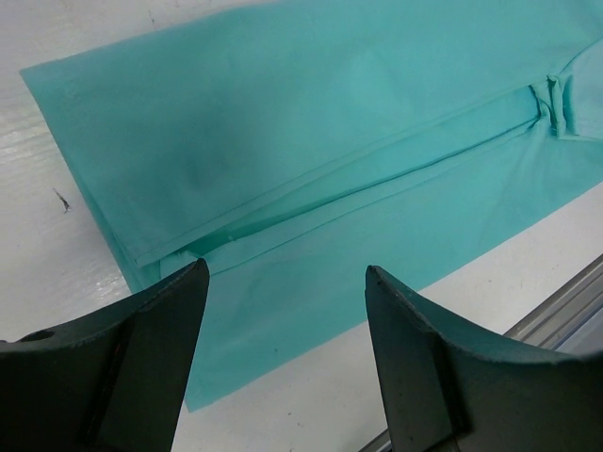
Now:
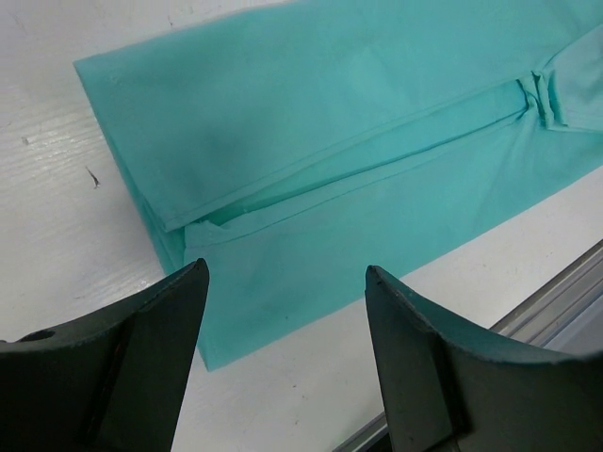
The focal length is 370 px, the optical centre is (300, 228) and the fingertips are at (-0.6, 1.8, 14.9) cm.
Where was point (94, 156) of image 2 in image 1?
[63, 176]
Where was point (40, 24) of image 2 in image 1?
out of view
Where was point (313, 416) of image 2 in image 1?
[308, 442]
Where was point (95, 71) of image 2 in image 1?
[47, 82]
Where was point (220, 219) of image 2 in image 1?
[202, 249]
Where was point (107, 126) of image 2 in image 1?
[65, 147]
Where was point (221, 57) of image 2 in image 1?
[205, 63]
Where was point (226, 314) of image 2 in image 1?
[210, 351]
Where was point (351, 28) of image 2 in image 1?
[352, 29]
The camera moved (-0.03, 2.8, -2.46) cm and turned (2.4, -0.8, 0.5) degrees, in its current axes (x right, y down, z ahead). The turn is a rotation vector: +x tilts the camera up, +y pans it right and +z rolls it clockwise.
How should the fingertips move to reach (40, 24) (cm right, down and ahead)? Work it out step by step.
In image 1: out of view, so can't triangulate
Depth ≈ 20.3 cm
Right of the camera ≈ -14.4 cm
Down from the camera ≈ -11.4 cm
From the fingertips = (right, down, depth) − fingertips = (-14.4, -11.4, 20.3) − (-0.6, 1.8, 14.9) = (-13.8, -13.2, 5.4) cm
Between the fingers? no
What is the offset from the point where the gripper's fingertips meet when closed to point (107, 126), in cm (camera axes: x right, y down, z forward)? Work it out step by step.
In image 1: (65, 147)
Lens distortion: small
Corrected for the turn = (65, 147) rotated by (-2.4, 0.8, -0.5) degrees = (73, 166)
Disparity in y = 166 − 126 = 40 px
Pixels from centre = 166 − 228 = -62 px
Depth = (focal length × move down − pixels from centre × move ahead) / disparity = (370 × 2.8 − (-62) × (-2.46)) / 40 = (1036 − 152.52) / 40 = 883.48 / 40 = 22.1 cm
Right of the camera = (x − centre x) × depth / focal length = (107 − 300) × 22.1 / 370 = -11.5 cm
Down from the camera = (y − centre y) × depth / focal length = (126 − 228) × 22.1 / 370 = -6.1 cm
From the fingertips = (right, down, depth) − fingertips = (-11.5, -6.1, 22.1) − (-0.6, 1.8, 14.9) = (-10.9, -7.9, 7.2) cm
Between the fingers? no
